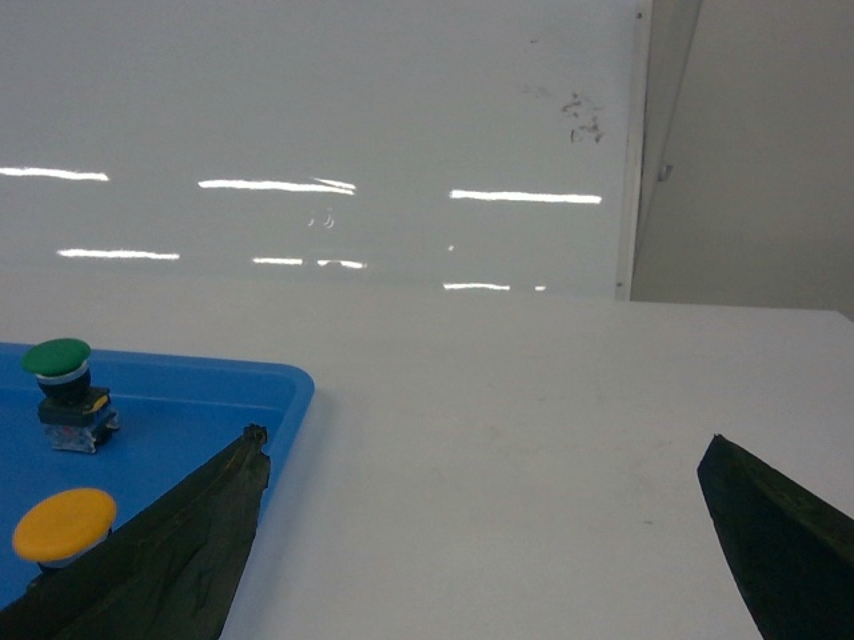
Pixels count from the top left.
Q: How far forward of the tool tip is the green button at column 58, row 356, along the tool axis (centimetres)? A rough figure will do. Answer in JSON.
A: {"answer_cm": 21}
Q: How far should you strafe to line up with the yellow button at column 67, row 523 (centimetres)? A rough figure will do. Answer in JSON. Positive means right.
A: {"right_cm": -17}
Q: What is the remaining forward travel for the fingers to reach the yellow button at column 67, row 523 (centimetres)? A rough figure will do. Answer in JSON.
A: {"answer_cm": 9}
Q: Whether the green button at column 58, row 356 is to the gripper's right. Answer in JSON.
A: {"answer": false}
